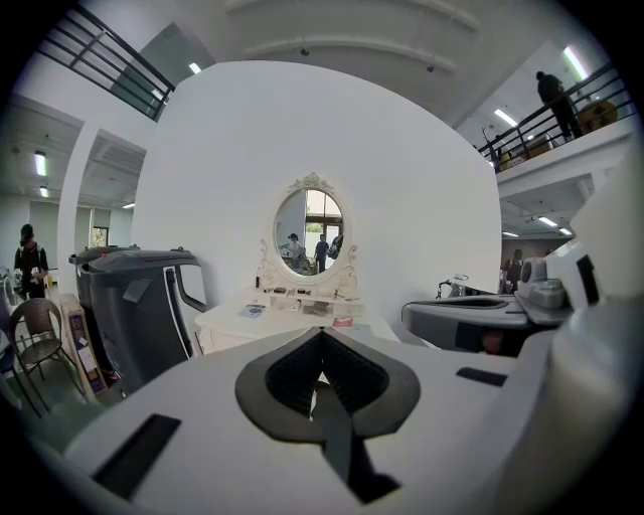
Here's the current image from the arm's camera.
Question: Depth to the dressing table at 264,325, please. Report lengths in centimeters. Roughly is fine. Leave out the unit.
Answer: 66

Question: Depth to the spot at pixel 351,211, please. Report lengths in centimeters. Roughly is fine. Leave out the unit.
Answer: 91

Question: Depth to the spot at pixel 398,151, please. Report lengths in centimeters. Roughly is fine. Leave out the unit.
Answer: 87

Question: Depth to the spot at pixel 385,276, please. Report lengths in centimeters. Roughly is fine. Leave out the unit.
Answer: 93

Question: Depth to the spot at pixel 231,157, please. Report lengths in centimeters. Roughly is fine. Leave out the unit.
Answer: 93

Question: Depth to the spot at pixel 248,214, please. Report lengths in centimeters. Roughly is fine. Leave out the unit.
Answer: 95

